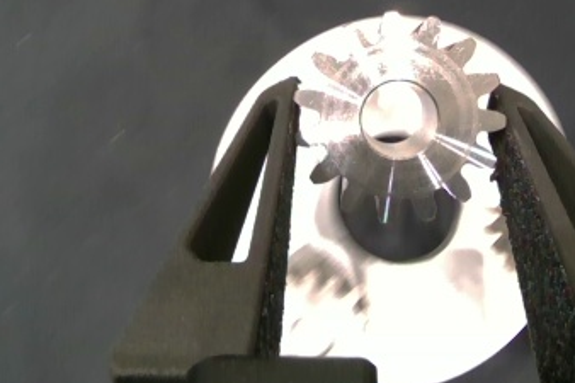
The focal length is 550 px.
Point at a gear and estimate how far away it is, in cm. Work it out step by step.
Position in the image: (398, 126)
Edges: (304, 134), (476, 103)
Apparent span = sqrt((476 - 304)**2 + (134 - 103)**2) = 175 px
Actual span ~ 3.5 cm
Depth = focal length * actual span / apparent span = 550 * 3.5 / 175 = 11.0 cm
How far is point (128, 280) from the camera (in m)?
0.199
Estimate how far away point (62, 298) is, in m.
0.195
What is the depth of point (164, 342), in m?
0.067
